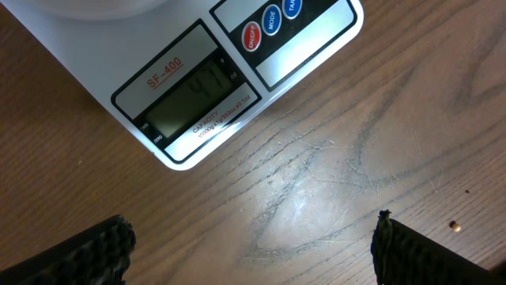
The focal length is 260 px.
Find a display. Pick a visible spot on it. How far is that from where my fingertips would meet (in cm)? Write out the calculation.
Where the fingertips would meet: at (252, 233), depth ≈ 9.5 cm
Display: at (198, 95), depth ≈ 14.9 cm
Forward = object depth − fingertip depth = 14.9 − 9.5 = 5.4 cm
Right of the fingertips ≈ -3.2 cm
Down from the fingertips ≈ -6.1 cm
Distance = √(forward² + right² + down²) = √(5.4² + (-3.2)² + (-6.1)²) = 8.8 cm
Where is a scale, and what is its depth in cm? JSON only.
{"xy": [185, 66], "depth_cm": 14.3}
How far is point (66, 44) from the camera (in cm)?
13.2
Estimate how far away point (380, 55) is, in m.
0.172
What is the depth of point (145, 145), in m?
0.154
